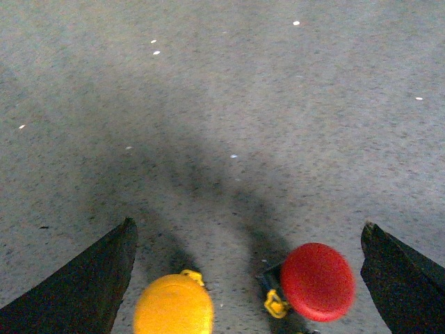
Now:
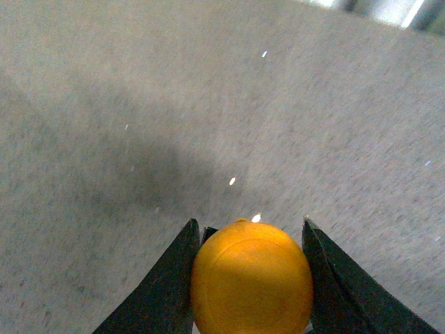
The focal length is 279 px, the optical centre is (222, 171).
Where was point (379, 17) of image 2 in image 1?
out of view
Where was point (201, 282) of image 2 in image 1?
on the gripper
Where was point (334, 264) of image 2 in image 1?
on the gripper
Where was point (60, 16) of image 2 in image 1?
out of view
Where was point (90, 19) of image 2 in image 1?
out of view
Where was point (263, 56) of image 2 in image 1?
out of view
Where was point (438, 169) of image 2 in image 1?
out of view
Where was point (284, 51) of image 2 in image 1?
out of view
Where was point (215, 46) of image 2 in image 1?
out of view
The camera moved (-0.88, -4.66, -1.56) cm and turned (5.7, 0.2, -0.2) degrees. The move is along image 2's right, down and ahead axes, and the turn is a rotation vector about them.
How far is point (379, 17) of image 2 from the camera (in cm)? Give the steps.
Match in image 1: out of view, so can't triangulate
Estimated depth: about 45.3 cm
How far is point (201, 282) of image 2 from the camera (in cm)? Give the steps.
Match in image 1: it moves with the camera, so can't triangulate
Estimated depth: about 7.8 cm
